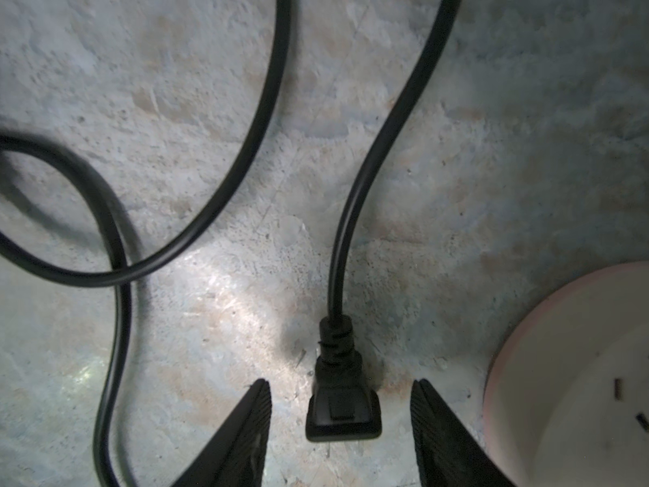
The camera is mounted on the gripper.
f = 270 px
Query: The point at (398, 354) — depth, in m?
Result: about 0.108 m
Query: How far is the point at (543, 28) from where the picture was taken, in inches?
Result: about 3.2 in
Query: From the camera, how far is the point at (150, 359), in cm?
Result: about 11.2 cm
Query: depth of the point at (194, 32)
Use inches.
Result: about 3.5 in
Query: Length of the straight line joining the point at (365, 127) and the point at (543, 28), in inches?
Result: about 2.4 in
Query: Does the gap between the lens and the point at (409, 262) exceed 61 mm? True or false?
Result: true
